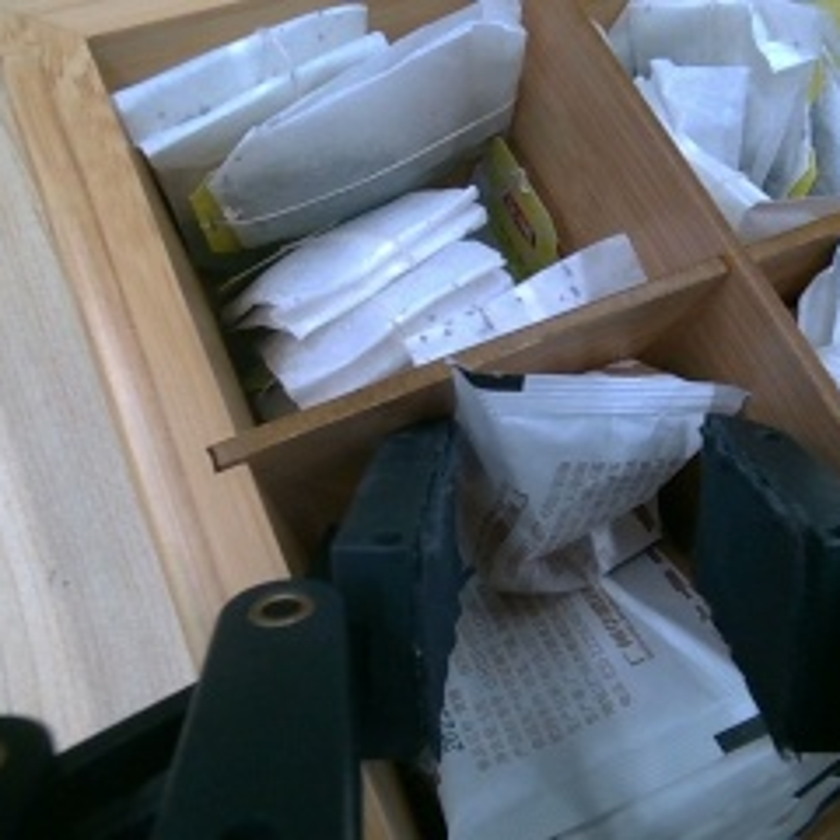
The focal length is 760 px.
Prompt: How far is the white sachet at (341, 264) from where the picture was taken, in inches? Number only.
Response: 4.7

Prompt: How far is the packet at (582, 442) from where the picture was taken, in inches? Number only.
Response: 3.5

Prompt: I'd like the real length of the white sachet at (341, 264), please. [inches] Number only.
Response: 1.7

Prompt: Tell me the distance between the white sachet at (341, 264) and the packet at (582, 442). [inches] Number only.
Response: 2.2

